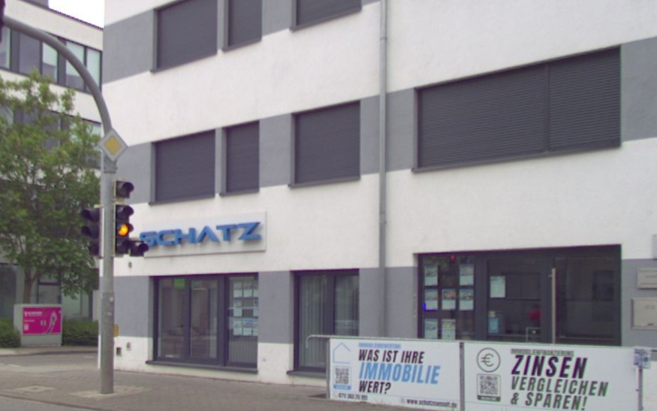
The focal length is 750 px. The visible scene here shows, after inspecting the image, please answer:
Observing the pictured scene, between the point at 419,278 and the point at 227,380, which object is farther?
the point at 227,380

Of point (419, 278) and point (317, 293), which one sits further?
point (317, 293)

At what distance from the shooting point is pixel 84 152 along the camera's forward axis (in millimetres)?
29372

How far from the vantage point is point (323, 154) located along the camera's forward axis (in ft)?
43.6

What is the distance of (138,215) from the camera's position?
15.4 meters

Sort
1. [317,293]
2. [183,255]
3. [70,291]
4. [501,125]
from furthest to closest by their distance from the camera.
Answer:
1. [70,291]
2. [183,255]
3. [317,293]
4. [501,125]

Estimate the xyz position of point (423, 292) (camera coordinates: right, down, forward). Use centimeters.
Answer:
(145, 133, 1195)

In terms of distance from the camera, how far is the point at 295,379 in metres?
13.1

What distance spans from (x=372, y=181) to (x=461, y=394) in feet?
12.9

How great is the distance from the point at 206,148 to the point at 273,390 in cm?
485

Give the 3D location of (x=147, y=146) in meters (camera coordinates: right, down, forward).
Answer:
(-3.79, -1.22, 15.58)

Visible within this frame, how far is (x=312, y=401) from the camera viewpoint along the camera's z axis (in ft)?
40.0

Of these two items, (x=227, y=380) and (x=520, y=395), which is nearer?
(x=520, y=395)

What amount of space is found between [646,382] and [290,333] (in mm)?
5947

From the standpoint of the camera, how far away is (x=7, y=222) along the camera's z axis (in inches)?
1049

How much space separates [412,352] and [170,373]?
5.49 meters

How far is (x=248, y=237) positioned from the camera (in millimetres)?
13535

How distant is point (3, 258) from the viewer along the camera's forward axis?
3240 cm

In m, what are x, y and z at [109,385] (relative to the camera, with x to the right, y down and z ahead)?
(-4.43, 3.53, 14.55)

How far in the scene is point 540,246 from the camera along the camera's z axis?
35.6 feet

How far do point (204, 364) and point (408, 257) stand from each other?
677 cm

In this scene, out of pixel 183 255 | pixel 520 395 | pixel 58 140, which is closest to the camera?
pixel 520 395

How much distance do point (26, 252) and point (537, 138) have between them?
21.4 metres
